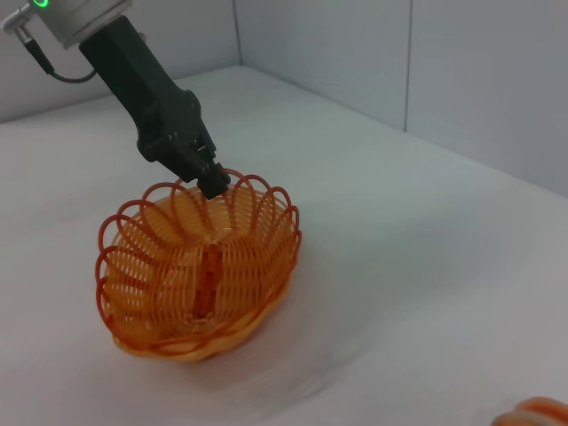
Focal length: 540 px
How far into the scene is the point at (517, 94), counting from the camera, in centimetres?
roughly 45.2 cm
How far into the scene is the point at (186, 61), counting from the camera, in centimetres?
roughly 83.2 cm
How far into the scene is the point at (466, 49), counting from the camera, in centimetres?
roughly 47.9 cm
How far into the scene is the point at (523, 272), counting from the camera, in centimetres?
roughly 37.5 cm
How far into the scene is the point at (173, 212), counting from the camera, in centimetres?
roughly 40.0 cm
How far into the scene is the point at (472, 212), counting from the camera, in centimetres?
roughly 44.4 cm
